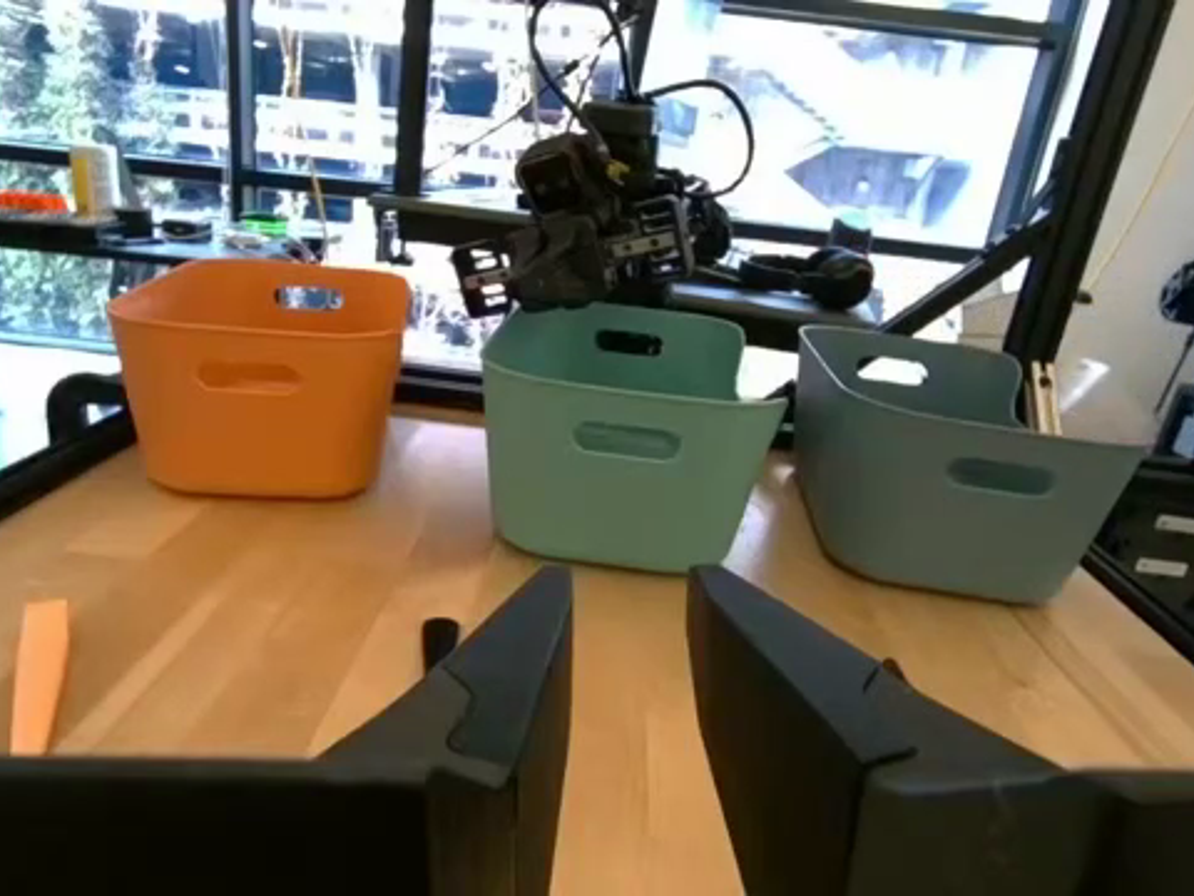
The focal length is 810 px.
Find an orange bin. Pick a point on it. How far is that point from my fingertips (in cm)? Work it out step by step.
Where the fingertips would meet: at (626, 597), depth ≈ 11.0 cm
Orange bin: at (259, 339), depth ≈ 49.8 cm
Forward = object depth - fingertip depth = 49.8 - 11.0 = 38.8 cm
Right of the fingertips ≈ -19.1 cm
Down from the fingertips ≈ -9.2 cm
Distance = sqrt(forward^2 + right^2 + down^2) = sqrt(38.8^2 + (-19.1)^2 + (-9.2)^2) = 44.2 cm
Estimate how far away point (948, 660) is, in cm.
45.4
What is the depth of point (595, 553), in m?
0.493
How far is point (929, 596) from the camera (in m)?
0.524
